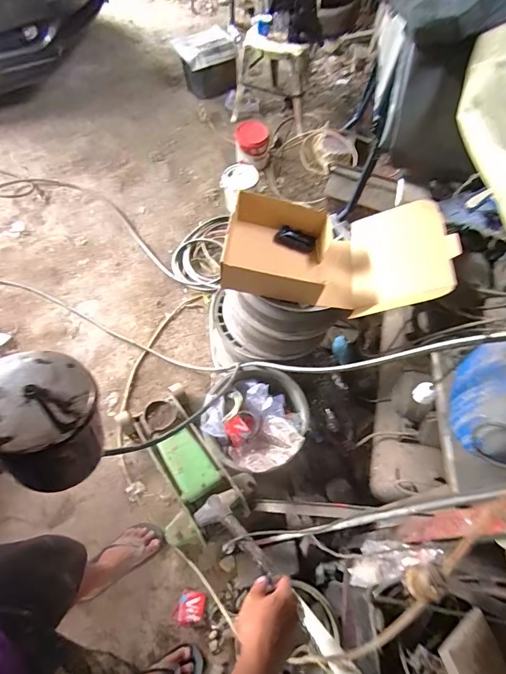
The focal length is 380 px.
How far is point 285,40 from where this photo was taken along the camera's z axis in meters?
2.331

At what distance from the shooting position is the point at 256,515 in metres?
1.297

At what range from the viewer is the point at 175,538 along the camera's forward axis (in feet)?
4.057

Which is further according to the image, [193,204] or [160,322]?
[193,204]

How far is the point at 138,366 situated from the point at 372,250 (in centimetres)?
108.4

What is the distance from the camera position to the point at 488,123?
86.8cm

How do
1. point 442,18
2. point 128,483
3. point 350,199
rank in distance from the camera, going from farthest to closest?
1. point 350,199
2. point 128,483
3. point 442,18

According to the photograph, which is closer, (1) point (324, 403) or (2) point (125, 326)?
(1) point (324, 403)

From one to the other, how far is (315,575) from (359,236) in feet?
3.641

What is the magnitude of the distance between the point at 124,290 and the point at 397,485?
1509 millimetres

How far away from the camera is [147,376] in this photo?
5.467 ft

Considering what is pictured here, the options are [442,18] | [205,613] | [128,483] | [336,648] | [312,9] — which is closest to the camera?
[336,648]

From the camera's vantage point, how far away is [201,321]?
1829 mm

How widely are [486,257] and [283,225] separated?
0.565 metres

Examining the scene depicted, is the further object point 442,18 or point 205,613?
point 205,613

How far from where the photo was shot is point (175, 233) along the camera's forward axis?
2097 millimetres

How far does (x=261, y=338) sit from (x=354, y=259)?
38.8cm

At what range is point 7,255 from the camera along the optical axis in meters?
1.970

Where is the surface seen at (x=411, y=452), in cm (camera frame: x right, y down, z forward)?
(48.2, 35.2, 110.8)

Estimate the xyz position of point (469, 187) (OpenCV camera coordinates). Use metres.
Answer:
(0.569, -0.389, 0.969)

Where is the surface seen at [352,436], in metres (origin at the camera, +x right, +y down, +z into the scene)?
(0.399, 0.398, 1.475)

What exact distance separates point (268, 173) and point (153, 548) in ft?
6.863

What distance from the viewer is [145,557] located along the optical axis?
1.242m
